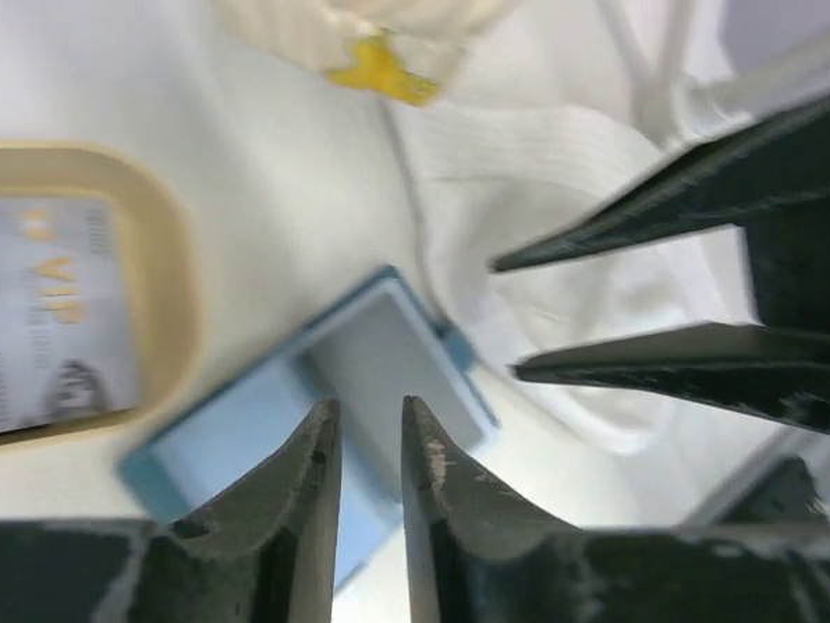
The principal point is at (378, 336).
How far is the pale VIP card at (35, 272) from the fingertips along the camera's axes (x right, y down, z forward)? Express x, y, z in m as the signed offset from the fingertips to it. [-0.128, -0.043, 0.077]
